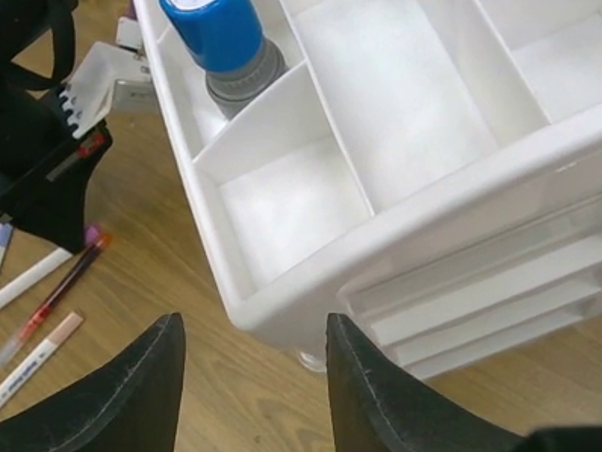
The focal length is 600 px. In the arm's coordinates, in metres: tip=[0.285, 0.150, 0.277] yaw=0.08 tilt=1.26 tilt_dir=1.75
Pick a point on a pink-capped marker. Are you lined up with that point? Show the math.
Pink-capped marker: at (37, 272)
Going straight down, the gripper lands at: (396, 422)
Error right in the image ~ -0.292 m
Error up in the image ~ 0.133 m
Image right, in the arm's axes = (cos(yaw), sin(yaw)) = (cos(0.08), sin(0.08)) = (0.997, 0.080)
Image up, in the arm's axes = (-sin(yaw), cos(yaw)) = (-0.080, 0.997)
Move = error right * image right + error up * image up = -0.292 * (0.997, 0.080) + 0.133 * (-0.080, 0.997) = (-0.302, 0.109) m
Target = tip + move = (0.285, 0.150) + (-0.302, 0.109) = (-0.017, 0.259) m
Distance to move = sqrt((-0.302)**2 + 0.109**2) = 0.321 m
Lined up (within 0.02 m)? 0.321 >= 0.02, so no
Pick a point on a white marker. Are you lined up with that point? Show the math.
White marker: at (47, 348)
Going straight down, the gripper lands at: (396, 422)
Error right in the image ~ -0.273 m
Error up in the image ~ 0.067 m
Image right, in the arm's axes = (cos(yaw), sin(yaw)) = (cos(0.08), sin(0.08)) = (0.997, 0.080)
Image up, in the arm's axes = (-sin(yaw), cos(yaw)) = (-0.080, 0.997)
Move = error right * image right + error up * image up = -0.273 * (0.997, 0.080) + 0.067 * (-0.080, 0.997) = (-0.278, 0.045) m
Target = tip + move = (0.285, 0.150) + (-0.278, 0.045) = (0.007, 0.195) m
Distance to move = sqrt((-0.278)**2 + 0.045**2) = 0.282 m
Lined up (within 0.02 m)? 0.282 >= 0.02, so no
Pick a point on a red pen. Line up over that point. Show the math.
Red pen: at (89, 254)
Going straight down, the gripper lands at: (396, 422)
Error right in the image ~ -0.241 m
Error up in the image ~ 0.144 m
Image right, in the arm's axes = (cos(yaw), sin(yaw)) = (cos(0.08), sin(0.08)) = (0.997, 0.080)
Image up, in the arm's axes = (-sin(yaw), cos(yaw)) = (-0.080, 0.997)
Move = error right * image right + error up * image up = -0.241 * (0.997, 0.080) + 0.144 * (-0.080, 0.997) = (-0.252, 0.124) m
Target = tip + move = (0.285, 0.150) + (-0.252, 0.124) = (0.033, 0.274) m
Distance to move = sqrt((-0.252)**2 + 0.124**2) = 0.281 m
Lined up already (within 0.02 m)? 0.281 >= 0.02, so no
